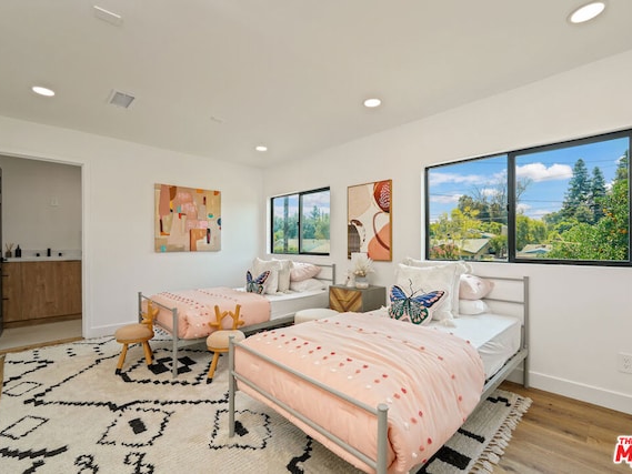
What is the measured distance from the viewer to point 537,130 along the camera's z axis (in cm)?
267

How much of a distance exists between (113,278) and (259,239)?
2294 millimetres

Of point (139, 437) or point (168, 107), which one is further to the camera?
point (168, 107)

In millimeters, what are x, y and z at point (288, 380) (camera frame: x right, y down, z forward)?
(-144, 741, 1618)

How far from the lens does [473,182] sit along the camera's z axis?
317cm

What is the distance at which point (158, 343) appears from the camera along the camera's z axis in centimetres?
367

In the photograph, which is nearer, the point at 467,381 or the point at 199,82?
the point at 467,381

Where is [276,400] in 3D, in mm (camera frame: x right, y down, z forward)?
(-216, 880, 1687)

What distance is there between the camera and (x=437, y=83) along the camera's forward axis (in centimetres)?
269

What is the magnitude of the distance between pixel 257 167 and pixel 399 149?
2760mm

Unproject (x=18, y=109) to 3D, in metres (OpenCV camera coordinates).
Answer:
(-3.05, -1.31, 3.17)

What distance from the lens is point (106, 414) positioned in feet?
7.17

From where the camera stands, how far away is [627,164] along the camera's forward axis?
2.35 metres

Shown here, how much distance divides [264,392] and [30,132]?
4.00 metres

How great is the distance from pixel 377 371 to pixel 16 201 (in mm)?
6208

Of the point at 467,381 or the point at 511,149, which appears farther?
the point at 511,149

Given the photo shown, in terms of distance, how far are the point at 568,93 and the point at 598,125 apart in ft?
1.15

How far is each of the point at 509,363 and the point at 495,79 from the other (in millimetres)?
2282

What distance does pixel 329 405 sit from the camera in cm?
139

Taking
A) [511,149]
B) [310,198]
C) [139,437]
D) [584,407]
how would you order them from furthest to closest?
1. [310,198]
2. [511,149]
3. [584,407]
4. [139,437]

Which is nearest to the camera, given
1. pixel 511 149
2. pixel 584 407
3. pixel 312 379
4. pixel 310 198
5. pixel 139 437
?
pixel 312 379

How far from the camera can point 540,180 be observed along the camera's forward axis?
2754 millimetres

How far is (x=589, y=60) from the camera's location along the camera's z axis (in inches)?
93.9
